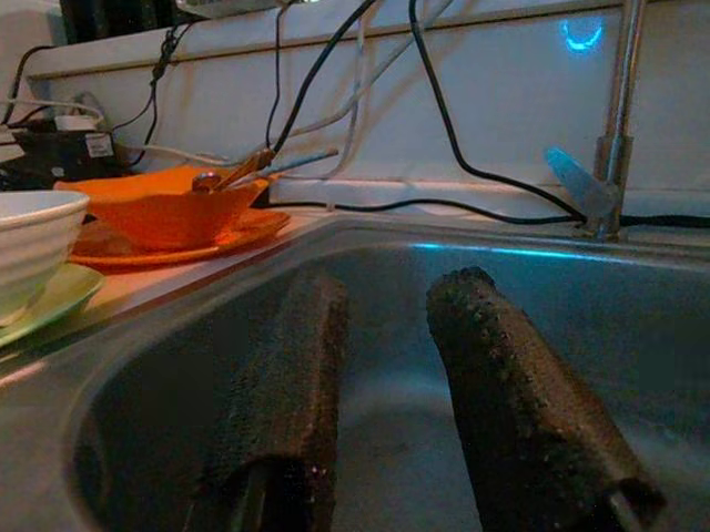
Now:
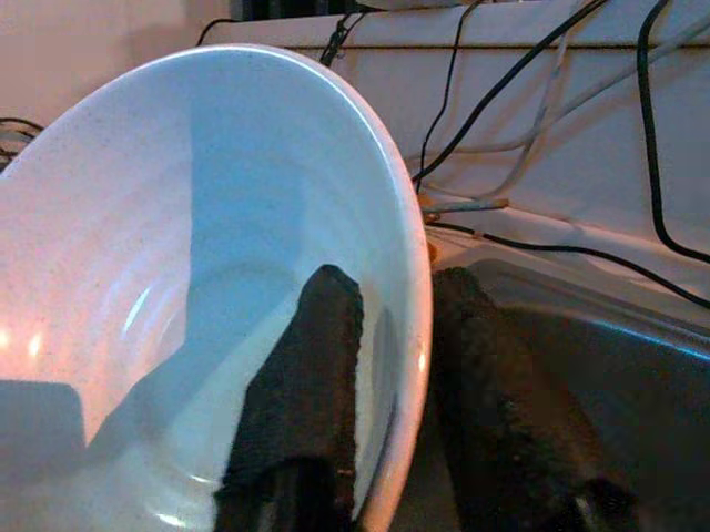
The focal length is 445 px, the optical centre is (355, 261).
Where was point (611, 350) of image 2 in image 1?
[449, 267]
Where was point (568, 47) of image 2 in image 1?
[368, 33]
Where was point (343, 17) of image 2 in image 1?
[171, 28]
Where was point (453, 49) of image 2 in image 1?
[276, 49]
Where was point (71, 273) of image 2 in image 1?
out of view
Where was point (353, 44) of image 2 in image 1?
[186, 54]
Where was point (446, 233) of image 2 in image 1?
[303, 211]
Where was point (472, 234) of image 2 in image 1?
[325, 207]
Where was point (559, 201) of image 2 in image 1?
[390, 164]
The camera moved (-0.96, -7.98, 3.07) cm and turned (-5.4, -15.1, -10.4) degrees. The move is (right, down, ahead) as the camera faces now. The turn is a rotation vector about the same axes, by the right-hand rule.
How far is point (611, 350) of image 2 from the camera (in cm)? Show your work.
Match in image 1: (449, 267)
Lens distortion: small
Corrected for the turn = (449, 267) rotated by (5.4, 15.1, 10.4) degrees = (583, 253)
Shift in y = 253 − 350 = -97 px
Pixels from centre = 253 − 261 = -8 px
Depth = (focal length × move down − pixels from centre × move ahead) / shift = (445 × (-7.98) − (-8) × 3.07) / (-97) = (-3551.1 − (-24.56)) / (-97) = -3526.54 / (-97) = 36.4 cm
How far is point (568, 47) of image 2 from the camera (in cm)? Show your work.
Match in image 1: (368, 33)
Lens distortion: small
Corrected for the turn = (368, 33) rotated by (5.4, 15.1, 10.4) degrees = (544, -20)
Shift in y = -20 − 47 = -67 px
Pixels from centre = -20 − 261 = -281 px
Depth = (focal length × move down − pixels from centre × move ahead) / shift = (445 × (-7.98) − (-281) × 3.07) / (-67) = (-3551.1 − (-862.67)) / (-67) = -2688.43 / (-67) = 40.1 cm
